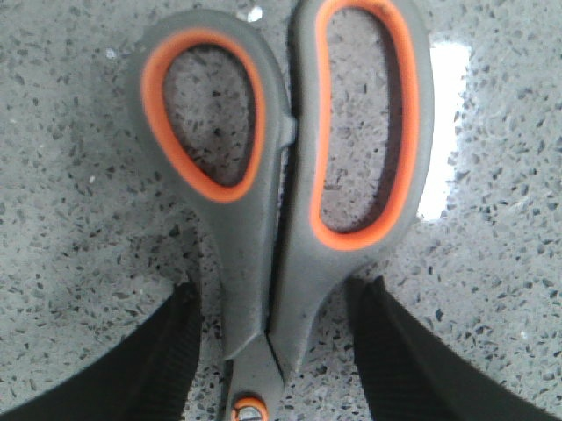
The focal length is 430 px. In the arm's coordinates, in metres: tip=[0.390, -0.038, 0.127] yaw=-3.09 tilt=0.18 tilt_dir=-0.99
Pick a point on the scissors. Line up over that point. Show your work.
Scissors: at (266, 332)
Where the gripper would land: (280, 311)
Error right in the picture ~ -0.003 m
Error up in the picture ~ -0.007 m
Picture right, in the arm's axes = (cos(yaw), sin(yaw)) = (cos(-3.09), sin(-3.09)) = (-0.999, -0.052)
Picture up, in the arm's axes = (-sin(yaw), cos(yaw)) = (0.052, -0.999)
Move = error right * picture right + error up * picture up = -0.003 * (-0.999, -0.052) + (-0.007) * (0.052, -0.999) = (0.003, 0.007) m
New position = tip + move = (0.390, -0.038) + (0.003, 0.007) = (0.393, -0.031) m
Length of the move = sqrt(0.003**2 + 0.007**2) = 0.008 m
Lined up before the move (within 0.02 m)? 0.008 < 0.02, so yes
